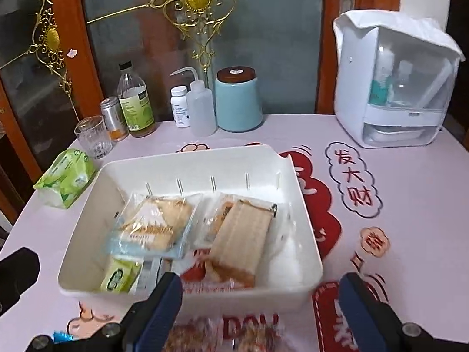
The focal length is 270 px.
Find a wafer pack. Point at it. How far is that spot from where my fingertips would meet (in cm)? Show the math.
Where the fingertips would meet: pixel (262, 278), depth ~ 12.9 cm
Wafer pack: pixel (241, 236), depth ~ 32.1 cm
Forward = object depth - fingertip depth = 32.1 - 12.9 = 19.2 cm
Right of the fingertips ~ -2.4 cm
Down from the fingertips ~ 0.1 cm
Distance = sqrt(forward**2 + right**2 + down**2) = sqrt(19.2**2 + (-2.4)**2 + 0.1**2) = 19.3 cm
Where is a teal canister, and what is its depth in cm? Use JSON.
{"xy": [238, 101], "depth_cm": 54.2}
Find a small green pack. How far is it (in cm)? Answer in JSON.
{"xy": [120, 276], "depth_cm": 32.5}
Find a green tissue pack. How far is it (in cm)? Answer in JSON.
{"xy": [66, 177], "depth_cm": 45.4}
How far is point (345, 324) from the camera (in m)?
0.30
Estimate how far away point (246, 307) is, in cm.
28.1
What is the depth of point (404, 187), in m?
0.47
